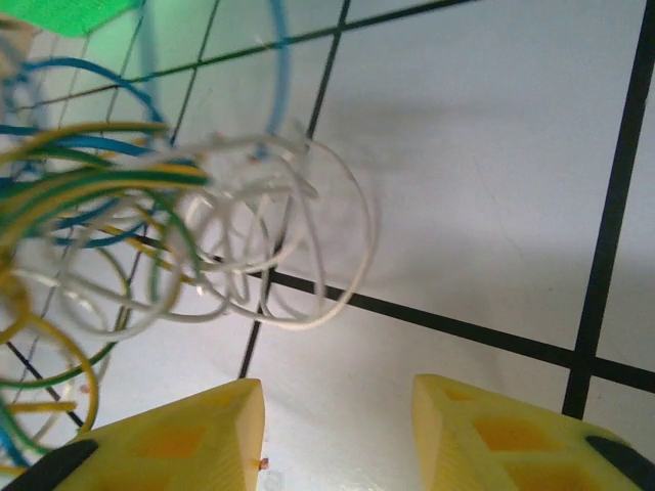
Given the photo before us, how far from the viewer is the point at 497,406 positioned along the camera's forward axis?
7.4cm

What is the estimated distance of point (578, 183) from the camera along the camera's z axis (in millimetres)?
95

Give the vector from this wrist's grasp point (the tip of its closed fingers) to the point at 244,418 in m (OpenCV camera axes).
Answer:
(-0.018, -0.002, -0.015)

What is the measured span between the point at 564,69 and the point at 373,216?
0.064 metres

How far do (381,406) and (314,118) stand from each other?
4.13 inches

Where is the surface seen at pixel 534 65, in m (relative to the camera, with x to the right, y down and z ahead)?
(0.056, -0.049, 0.108)

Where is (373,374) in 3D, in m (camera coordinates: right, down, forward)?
(0.013, 0.036, 0.115)

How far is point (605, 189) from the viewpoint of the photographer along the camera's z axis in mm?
91

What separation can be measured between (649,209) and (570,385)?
0.135 ft

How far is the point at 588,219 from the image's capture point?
92 mm

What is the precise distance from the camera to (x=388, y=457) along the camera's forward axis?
0.350ft

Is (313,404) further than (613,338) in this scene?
Yes

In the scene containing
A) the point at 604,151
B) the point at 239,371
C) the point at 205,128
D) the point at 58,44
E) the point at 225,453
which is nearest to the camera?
the point at 225,453

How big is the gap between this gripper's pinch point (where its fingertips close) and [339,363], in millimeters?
30

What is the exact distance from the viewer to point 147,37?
271 mm

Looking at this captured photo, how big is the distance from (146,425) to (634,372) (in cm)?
9.4

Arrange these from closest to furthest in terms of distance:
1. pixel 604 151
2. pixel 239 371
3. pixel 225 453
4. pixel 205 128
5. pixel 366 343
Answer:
pixel 225 453 → pixel 604 151 → pixel 366 343 → pixel 239 371 → pixel 205 128

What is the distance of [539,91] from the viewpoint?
0.105 m

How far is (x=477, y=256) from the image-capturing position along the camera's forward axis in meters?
0.105

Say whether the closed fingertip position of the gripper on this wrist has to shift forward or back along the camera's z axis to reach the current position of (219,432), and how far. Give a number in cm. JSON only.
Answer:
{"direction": "back", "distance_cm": 2.6}

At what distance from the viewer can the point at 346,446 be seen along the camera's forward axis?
11.5 centimetres

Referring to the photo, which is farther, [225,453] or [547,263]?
[547,263]

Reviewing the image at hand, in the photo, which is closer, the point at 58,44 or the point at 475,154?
the point at 475,154

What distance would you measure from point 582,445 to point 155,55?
0.291 meters

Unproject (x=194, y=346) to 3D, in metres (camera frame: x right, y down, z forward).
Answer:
(-0.055, 0.040, 0.166)

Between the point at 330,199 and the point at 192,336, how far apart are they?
0.083 metres

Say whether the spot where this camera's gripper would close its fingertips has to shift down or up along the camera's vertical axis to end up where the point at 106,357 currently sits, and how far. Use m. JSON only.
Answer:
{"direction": "down", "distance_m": 0.021}
